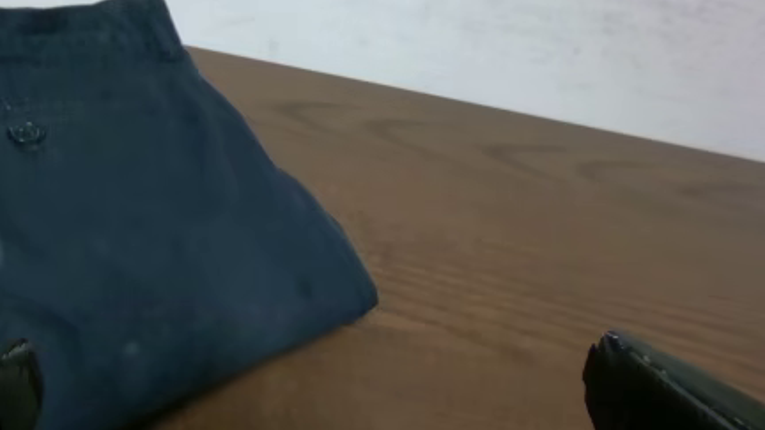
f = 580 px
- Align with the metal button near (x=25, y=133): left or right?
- For the metal button near (x=25, y=133), it's left.
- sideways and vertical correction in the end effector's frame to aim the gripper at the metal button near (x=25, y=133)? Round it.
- Shift 14cm to the left and 4cm down.
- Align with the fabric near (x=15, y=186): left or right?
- For the fabric near (x=15, y=186), it's left.
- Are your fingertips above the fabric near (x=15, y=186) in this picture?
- No.
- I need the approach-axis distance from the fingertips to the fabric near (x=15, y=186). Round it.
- 15cm or so.
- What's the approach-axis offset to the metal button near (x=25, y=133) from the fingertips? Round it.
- Approximately 18cm.
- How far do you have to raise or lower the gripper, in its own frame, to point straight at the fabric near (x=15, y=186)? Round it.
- Go 5cm down.
